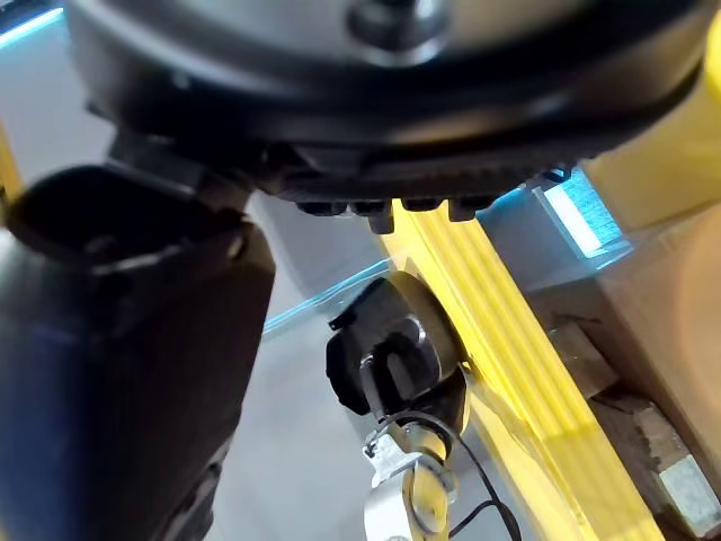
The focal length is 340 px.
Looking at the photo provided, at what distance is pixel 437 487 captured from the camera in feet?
0.93

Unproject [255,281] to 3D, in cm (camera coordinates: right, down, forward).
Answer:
(-2.1, 0.1, 6.3)

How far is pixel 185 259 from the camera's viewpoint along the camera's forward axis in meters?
0.05

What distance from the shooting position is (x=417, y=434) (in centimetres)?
30.6

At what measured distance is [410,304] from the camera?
1.151 feet

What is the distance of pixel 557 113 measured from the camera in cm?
5.0

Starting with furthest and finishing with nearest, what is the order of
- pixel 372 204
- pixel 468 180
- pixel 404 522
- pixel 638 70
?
pixel 404 522 > pixel 372 204 > pixel 468 180 > pixel 638 70

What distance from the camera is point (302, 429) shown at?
0.86m

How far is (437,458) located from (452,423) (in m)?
0.04

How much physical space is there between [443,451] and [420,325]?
4.51 inches

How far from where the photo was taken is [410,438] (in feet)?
0.99

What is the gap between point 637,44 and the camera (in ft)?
0.14

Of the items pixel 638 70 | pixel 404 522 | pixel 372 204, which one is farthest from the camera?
pixel 404 522

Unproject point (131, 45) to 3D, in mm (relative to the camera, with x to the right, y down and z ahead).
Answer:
(-30, -30, 43)

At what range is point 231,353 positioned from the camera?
0.205ft

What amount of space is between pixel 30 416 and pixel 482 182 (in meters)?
0.08

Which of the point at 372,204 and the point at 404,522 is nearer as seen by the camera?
the point at 372,204

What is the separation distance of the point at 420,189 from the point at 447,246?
19.7 centimetres

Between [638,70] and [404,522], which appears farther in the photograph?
[404,522]

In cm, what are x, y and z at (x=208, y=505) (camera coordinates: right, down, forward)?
(-3.7, 5.2, 7.8)

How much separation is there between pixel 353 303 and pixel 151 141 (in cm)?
36.0

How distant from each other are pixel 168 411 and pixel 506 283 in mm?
250

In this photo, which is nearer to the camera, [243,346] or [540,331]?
[243,346]
